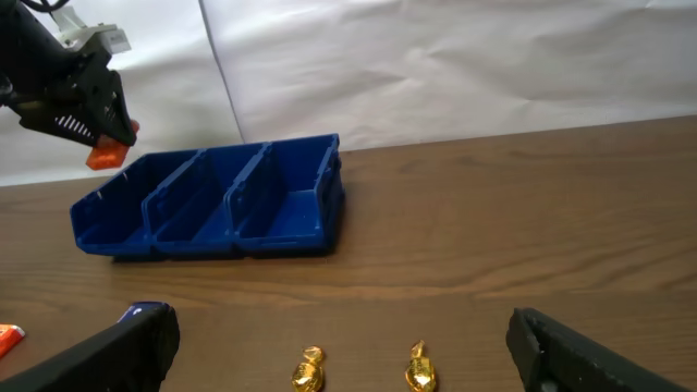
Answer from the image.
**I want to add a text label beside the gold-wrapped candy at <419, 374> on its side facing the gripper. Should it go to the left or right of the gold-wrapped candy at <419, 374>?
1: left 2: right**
1

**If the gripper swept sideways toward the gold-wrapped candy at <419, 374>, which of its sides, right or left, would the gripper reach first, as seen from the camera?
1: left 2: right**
1

